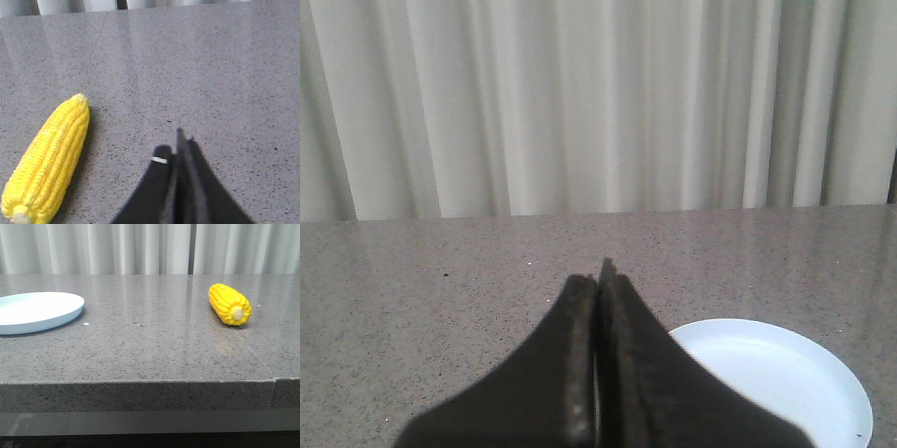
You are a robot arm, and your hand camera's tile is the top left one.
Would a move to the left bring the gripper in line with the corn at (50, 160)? Yes
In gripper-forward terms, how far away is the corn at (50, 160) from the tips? Roughly 22.5 cm
